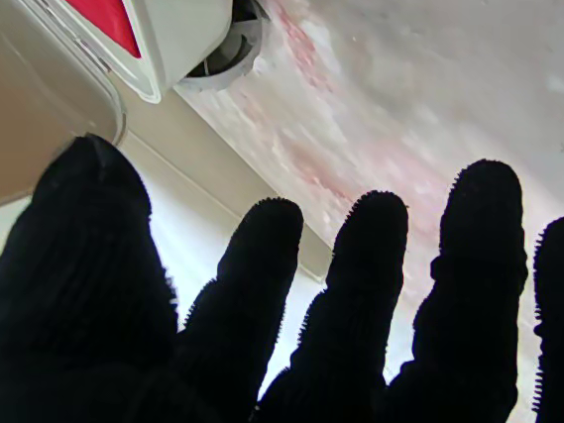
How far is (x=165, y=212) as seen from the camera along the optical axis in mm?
488

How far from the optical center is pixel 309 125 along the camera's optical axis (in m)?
0.301

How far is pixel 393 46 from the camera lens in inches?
7.70

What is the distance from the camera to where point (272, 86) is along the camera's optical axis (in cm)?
29.9

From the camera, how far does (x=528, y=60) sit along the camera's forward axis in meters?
0.156

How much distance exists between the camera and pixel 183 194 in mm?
496

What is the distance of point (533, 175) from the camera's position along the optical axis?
7.52 inches

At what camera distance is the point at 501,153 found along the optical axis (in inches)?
7.66

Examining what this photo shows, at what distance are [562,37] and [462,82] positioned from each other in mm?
43

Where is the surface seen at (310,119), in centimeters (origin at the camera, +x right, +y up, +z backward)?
(1.5, 5.1, -29.4)

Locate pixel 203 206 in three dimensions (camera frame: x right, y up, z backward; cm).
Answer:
(-7.3, 0.6, -49.8)

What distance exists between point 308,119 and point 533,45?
0.154 meters

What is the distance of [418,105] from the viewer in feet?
0.690

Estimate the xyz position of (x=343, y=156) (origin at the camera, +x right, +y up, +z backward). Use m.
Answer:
(0.033, 0.031, -0.297)
